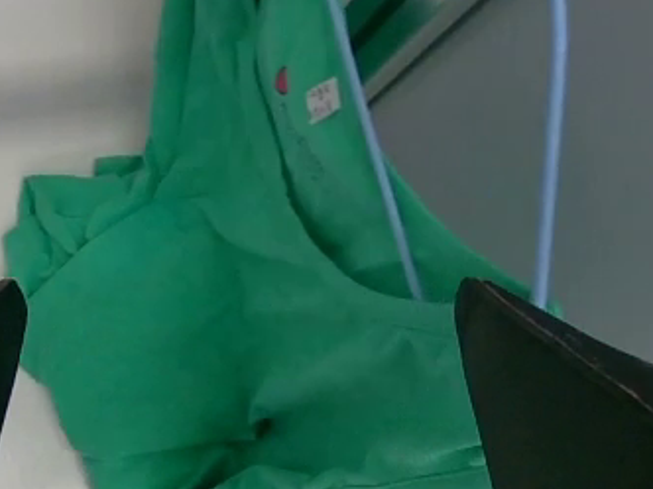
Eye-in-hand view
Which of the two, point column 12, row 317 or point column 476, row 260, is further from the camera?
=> Point column 476, row 260 sits farther back.
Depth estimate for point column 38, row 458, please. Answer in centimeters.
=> That's 49.9 centimeters.
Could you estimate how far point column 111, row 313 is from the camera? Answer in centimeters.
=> It's roughly 48.3 centimeters from the lens.
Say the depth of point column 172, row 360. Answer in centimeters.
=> Approximately 48.7 centimeters.
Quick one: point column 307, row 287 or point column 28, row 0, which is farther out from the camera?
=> That would be point column 28, row 0.
